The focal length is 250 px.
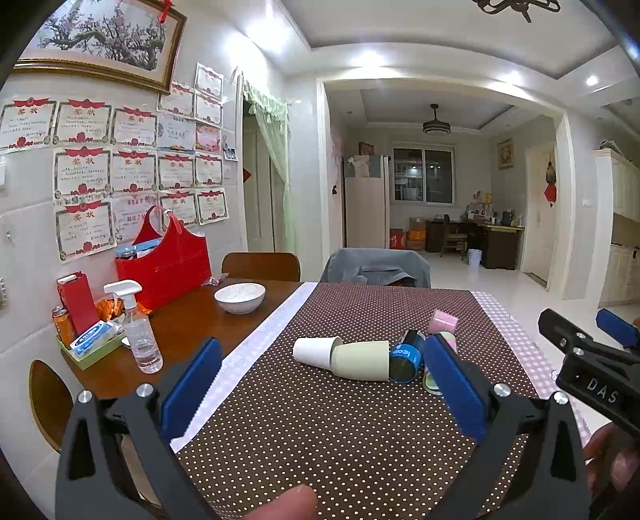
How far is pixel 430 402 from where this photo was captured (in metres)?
0.358

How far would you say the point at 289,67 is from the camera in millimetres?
1958

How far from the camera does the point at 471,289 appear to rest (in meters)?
2.624

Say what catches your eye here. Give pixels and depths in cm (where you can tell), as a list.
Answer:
- white cup [314, 350]: 46.2 cm
- brown dotted cloth [320, 420]: 34.3 cm
- pink cup [443, 322]: 53.7 cm
- blue cup [408, 356]: 40.4 cm
- white bowl [240, 298]
- pale green cup [362, 360]: 41.3 cm

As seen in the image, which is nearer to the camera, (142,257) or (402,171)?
(142,257)

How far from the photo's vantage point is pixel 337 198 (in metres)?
3.242

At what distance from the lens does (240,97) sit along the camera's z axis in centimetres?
143.8

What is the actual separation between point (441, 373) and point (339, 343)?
407mm

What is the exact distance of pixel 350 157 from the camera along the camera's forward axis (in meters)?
4.030

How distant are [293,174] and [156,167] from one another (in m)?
1.724

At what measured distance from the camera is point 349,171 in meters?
3.876

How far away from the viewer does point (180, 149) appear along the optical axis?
1.012 meters

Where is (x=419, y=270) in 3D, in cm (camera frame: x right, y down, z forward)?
(46.0, 0.6, 109.1)

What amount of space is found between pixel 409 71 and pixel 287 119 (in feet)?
4.706

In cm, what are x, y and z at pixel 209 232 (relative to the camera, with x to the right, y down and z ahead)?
(-66.4, -21.4, 133.8)

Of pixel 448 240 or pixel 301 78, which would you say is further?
pixel 448 240

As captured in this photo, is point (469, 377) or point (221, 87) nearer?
point (469, 377)

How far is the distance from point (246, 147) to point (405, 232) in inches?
143.57
